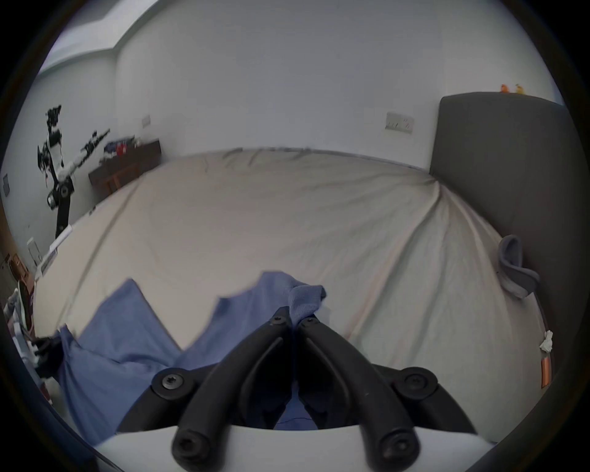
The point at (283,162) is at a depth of 27.9in.
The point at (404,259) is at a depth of 9.8in.
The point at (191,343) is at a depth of 6.2in.
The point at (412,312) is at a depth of 7.0in.
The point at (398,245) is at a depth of 10.9in.
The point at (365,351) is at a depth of 6.0in.
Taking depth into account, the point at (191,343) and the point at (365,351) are 7.8in apart.
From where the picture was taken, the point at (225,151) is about 42.3in away.
